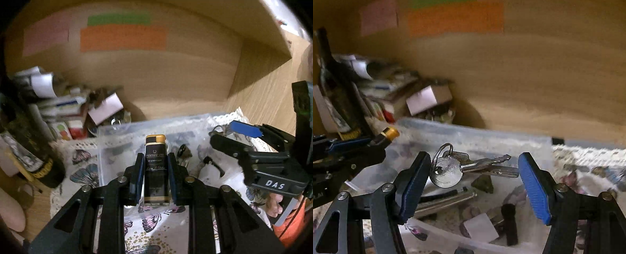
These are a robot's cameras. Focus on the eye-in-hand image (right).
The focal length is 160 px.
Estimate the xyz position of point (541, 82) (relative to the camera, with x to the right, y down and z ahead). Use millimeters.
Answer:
(138, -85, 285)

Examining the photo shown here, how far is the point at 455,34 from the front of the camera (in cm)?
28.2

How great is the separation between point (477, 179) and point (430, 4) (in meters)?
0.332

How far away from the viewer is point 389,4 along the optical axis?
269mm

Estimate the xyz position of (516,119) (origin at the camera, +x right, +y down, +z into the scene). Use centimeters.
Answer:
(10.3, -1.6, 35.2)

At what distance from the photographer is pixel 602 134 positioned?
0.292 m

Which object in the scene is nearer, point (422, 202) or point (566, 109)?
point (422, 202)

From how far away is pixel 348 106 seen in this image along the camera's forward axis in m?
0.264

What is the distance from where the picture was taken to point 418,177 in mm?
94

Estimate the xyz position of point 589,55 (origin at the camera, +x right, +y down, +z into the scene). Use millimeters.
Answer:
(218, -126, 217)

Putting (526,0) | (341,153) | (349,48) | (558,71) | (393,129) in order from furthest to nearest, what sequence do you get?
1. (349,48)
2. (558,71)
3. (526,0)
4. (393,129)
5. (341,153)

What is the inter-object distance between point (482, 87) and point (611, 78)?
27.5 cm

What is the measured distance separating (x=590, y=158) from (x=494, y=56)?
27.2 cm

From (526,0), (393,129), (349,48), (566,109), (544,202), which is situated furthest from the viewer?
(349,48)

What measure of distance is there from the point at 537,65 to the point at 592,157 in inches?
8.18

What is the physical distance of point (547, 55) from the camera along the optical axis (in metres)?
0.250

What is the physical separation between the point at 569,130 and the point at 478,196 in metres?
0.247

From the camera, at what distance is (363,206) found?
0.214 feet

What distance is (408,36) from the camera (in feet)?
1.022

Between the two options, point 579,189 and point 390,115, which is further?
point 390,115

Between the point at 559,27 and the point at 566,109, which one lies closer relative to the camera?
the point at 559,27

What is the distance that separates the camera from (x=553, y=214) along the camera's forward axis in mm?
60

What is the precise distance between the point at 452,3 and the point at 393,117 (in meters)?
0.255
